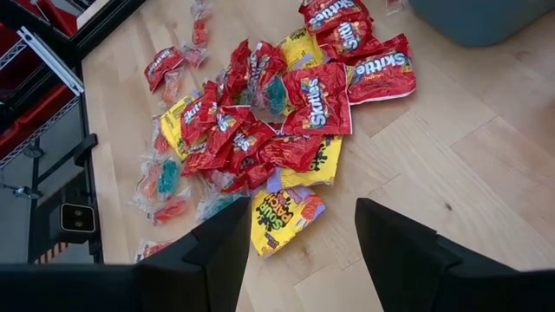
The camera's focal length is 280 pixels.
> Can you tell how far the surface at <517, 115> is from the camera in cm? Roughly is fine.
23 cm.
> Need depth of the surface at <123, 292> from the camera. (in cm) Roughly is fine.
I'd say 4 cm.
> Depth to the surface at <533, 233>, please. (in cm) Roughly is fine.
It's about 20 cm away.
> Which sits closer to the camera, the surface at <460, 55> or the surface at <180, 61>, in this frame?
The surface at <460, 55> is nearer the lens.
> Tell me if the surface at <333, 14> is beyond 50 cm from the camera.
no
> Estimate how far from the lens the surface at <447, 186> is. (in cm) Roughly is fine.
It's 24 cm away.
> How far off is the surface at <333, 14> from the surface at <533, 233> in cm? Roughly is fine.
Just about 28 cm.
